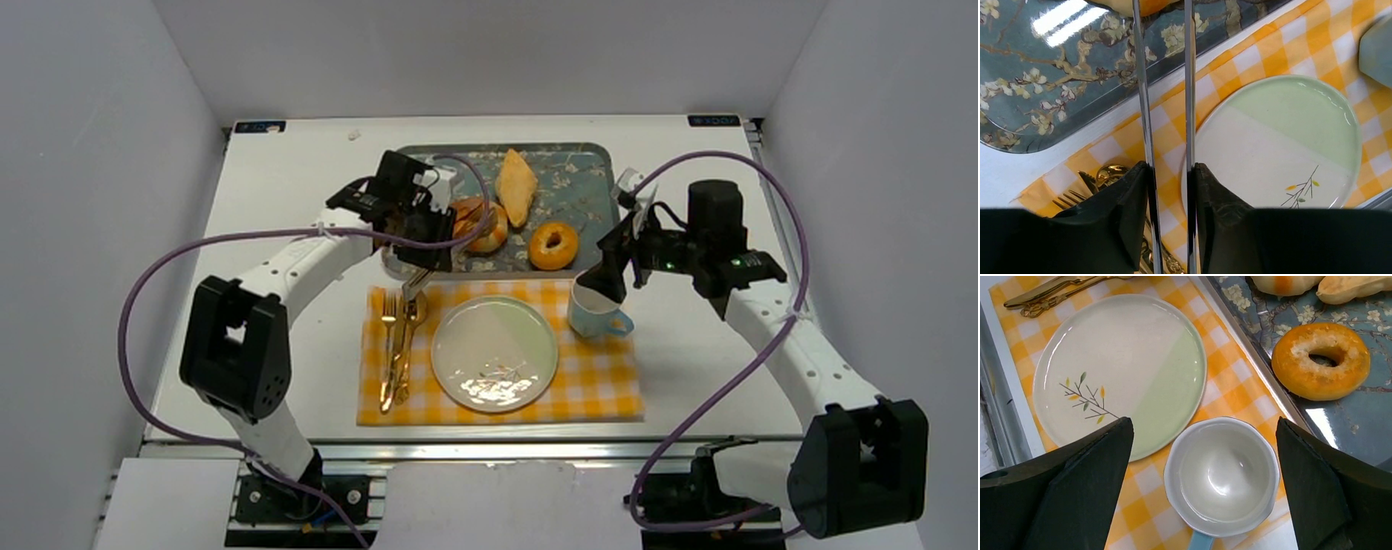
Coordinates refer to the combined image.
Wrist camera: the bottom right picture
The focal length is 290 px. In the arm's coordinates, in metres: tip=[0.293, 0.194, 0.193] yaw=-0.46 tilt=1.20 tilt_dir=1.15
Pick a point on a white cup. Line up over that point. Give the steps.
White cup: at (1222, 477)
Spot straight below the gripper: (1217, 445)
Offset right in the picture ≈ 0.003 m
Offset up in the picture ≈ -0.023 m
Picture right, in the arm's axes = (cos(yaw), sin(yaw)) = (cos(-0.46), sin(-0.46)) = (0.896, -0.444)
Picture up, in the arm's axes = (-sin(yaw), cos(yaw)) = (0.444, 0.896)
Move = offset right × picture right + offset up × picture up = 0.003 × (0.896, -0.444) + (-0.023) × (0.444, 0.896) = (-0.008, -0.022) m
Goal = tip + move = (0.293, 0.194) + (-0.008, -0.022) = (0.285, 0.172) m
Distance to move = √((-0.008)² + (-0.022)²) = 0.023 m
Already lined up (within 0.02 m)? 0.023 ≥ 0.02, so no
